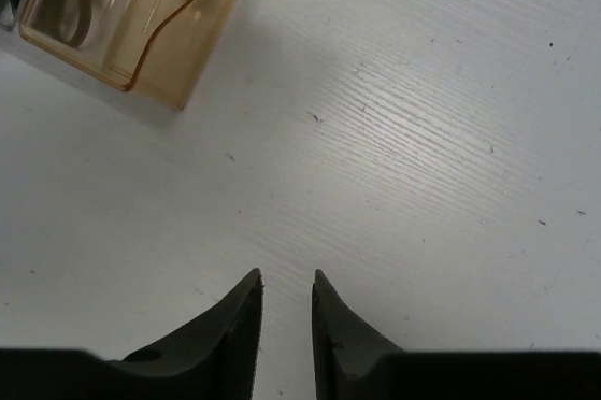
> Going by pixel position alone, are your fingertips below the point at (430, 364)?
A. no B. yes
A
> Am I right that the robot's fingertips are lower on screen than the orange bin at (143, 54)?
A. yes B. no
A
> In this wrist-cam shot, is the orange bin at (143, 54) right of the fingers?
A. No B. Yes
A
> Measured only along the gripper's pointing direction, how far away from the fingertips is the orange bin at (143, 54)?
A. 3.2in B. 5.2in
B
